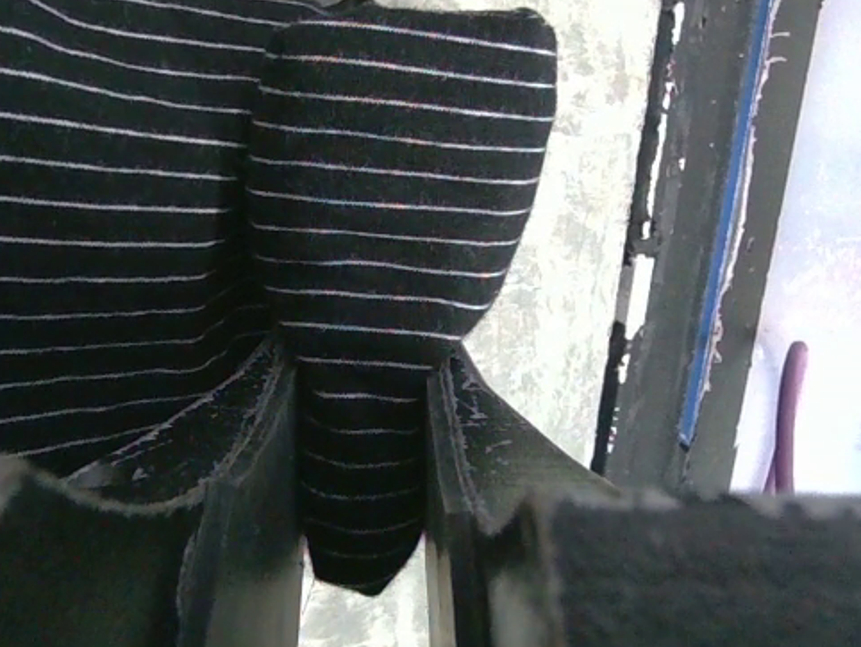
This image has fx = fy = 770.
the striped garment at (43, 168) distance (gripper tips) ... 68 millimeters
